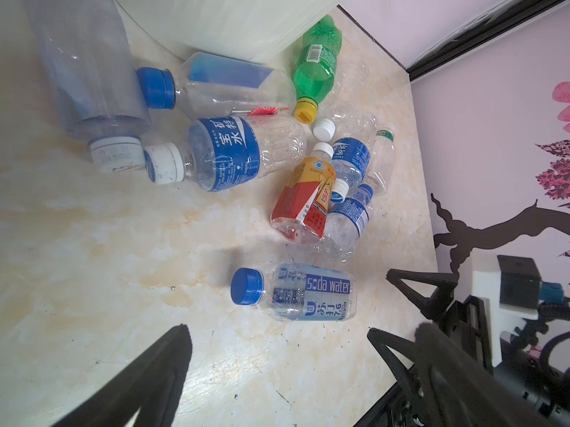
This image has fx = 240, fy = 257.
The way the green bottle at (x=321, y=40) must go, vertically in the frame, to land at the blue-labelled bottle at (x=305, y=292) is down.
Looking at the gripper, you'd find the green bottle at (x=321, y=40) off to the right in this shot.
